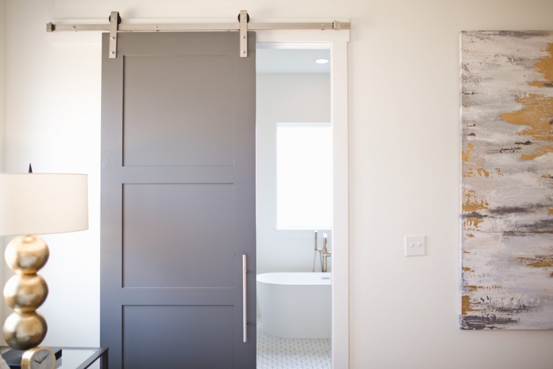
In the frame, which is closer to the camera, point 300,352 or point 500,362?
point 500,362

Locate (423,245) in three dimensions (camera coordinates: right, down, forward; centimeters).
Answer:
(80, 33, 209)

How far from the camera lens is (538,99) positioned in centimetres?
206

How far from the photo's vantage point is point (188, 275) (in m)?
2.04

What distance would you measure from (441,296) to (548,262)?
23.4 inches

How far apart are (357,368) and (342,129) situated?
51.3 inches

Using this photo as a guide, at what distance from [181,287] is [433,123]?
5.35 ft

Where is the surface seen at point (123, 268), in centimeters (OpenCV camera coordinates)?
(-82, 45, 204)

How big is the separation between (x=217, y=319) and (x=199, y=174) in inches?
30.6

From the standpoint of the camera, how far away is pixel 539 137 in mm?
2053

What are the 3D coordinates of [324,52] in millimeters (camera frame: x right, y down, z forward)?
(461, -1253, 3641)

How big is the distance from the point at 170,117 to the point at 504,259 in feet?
6.39

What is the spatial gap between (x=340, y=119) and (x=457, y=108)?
2.13 ft

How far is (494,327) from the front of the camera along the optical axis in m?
2.04

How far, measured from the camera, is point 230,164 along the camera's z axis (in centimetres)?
205

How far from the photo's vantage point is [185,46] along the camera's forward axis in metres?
2.07

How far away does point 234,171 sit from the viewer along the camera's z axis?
205 cm

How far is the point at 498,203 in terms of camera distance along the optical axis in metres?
2.05

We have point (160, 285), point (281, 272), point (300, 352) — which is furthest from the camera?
point (281, 272)

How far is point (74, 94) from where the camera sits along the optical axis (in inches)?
83.7

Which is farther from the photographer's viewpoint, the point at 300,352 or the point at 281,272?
the point at 281,272

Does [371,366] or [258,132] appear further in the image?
[258,132]

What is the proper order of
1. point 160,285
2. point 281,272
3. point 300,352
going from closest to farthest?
point 160,285
point 300,352
point 281,272
